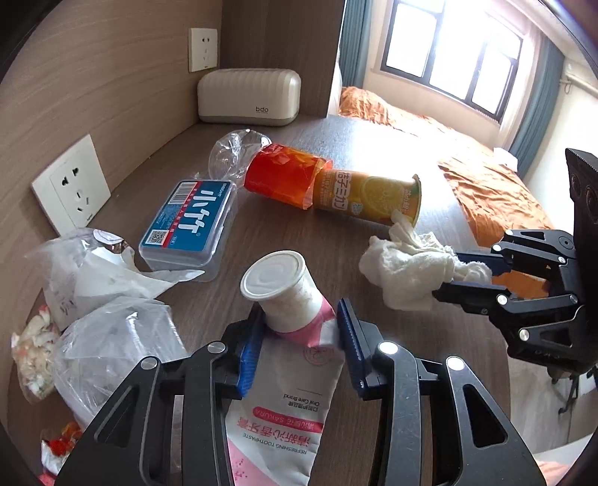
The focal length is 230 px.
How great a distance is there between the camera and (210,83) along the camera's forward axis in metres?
0.28

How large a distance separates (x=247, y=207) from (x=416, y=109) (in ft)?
8.38

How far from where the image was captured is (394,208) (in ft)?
0.55

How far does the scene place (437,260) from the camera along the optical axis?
0.12 metres

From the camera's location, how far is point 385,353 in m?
0.07

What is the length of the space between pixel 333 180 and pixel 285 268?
10.7 centimetres

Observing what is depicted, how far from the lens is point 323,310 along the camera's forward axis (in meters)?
0.10

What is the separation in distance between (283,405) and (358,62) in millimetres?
2444

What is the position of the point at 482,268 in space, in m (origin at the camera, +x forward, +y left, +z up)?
(0.115, -0.119, -0.012)

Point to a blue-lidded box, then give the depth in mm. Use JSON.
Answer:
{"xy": [187, 224], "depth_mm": 137}

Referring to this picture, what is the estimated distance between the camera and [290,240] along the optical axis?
0.18 meters

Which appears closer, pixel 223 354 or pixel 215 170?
pixel 223 354

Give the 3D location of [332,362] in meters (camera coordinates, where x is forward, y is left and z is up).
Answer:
(0.100, -0.015, -0.053)

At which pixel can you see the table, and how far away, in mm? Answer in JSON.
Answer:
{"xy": [374, 157], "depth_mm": 296}

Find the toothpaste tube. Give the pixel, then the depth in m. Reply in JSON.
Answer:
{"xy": [288, 378], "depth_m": 0.096}

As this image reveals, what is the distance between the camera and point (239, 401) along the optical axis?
0.295ft

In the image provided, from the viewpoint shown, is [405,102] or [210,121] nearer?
[210,121]

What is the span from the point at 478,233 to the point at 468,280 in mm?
872

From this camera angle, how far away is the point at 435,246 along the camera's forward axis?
0.467 feet

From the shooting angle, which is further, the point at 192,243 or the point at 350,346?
the point at 192,243
